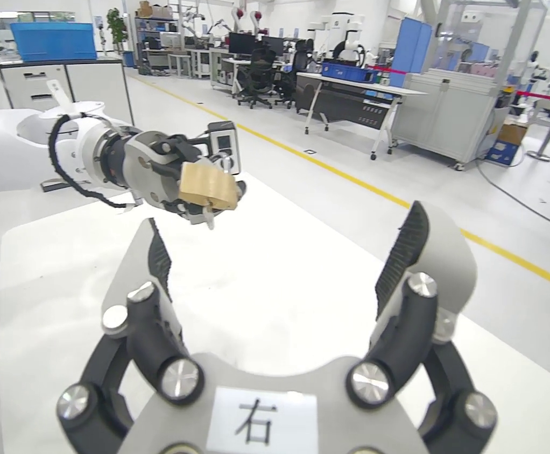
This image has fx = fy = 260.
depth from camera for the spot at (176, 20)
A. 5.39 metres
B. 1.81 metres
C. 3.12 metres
A
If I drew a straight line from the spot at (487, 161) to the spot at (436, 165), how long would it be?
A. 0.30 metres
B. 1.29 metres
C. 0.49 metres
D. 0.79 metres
D
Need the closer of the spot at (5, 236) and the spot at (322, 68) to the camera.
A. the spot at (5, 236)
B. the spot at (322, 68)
A
